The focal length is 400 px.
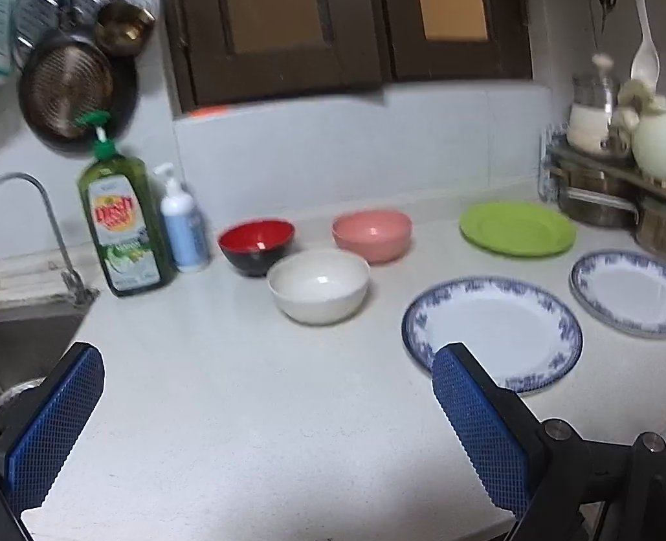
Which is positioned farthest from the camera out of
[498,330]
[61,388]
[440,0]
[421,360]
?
[440,0]

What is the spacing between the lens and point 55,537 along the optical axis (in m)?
0.220

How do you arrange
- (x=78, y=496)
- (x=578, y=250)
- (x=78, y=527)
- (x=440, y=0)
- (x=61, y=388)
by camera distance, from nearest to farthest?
(x=61, y=388), (x=78, y=527), (x=78, y=496), (x=578, y=250), (x=440, y=0)

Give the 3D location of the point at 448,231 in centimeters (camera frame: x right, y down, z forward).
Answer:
(21.4, -6.8, 71.2)

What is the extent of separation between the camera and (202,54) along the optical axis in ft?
1.970

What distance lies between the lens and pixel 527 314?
464mm

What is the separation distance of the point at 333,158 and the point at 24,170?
0.582 meters

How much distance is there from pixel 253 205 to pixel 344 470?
503 mm

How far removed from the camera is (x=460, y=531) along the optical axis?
0.798 feet

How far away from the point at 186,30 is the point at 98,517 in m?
0.725

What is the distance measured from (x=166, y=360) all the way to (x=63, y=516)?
237 mm

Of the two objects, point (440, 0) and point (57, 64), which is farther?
point (440, 0)

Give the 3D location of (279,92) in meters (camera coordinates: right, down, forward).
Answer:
(-0.086, -0.305, 0.630)

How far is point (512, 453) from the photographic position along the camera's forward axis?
7.3 centimetres

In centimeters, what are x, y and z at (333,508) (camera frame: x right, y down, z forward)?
(0.8, 18.9, 27.5)

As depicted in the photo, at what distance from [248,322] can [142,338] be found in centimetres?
14.9

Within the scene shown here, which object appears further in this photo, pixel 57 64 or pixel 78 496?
pixel 57 64

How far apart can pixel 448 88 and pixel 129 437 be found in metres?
0.737

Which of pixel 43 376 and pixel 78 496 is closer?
pixel 78 496

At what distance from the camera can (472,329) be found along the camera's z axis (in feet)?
1.488

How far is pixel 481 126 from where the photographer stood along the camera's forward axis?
71.3 centimetres

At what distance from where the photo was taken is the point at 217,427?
1.168 ft

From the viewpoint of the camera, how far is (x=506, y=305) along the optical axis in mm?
487
